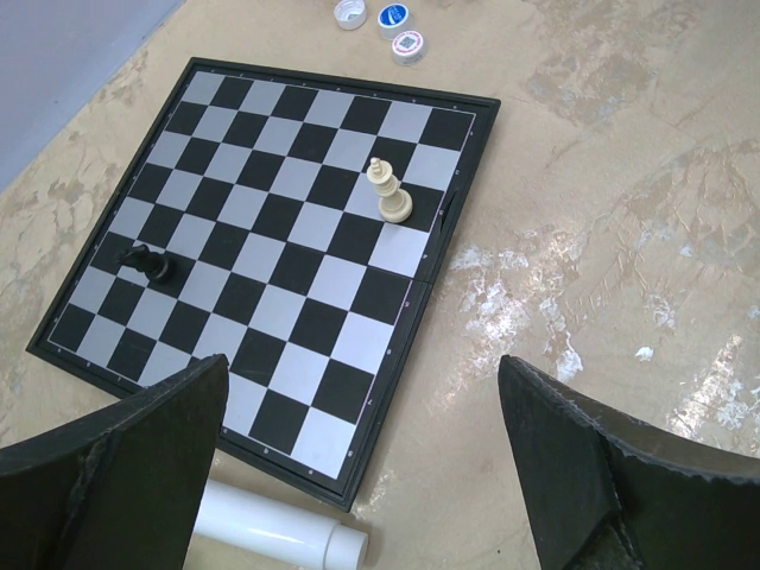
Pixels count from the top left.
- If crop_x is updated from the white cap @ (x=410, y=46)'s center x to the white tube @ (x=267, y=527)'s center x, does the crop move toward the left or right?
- Left
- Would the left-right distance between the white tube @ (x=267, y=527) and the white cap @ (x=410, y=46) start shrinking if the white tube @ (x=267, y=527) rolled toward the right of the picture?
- Yes
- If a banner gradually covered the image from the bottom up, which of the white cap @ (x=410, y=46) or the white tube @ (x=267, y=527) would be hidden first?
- The white tube
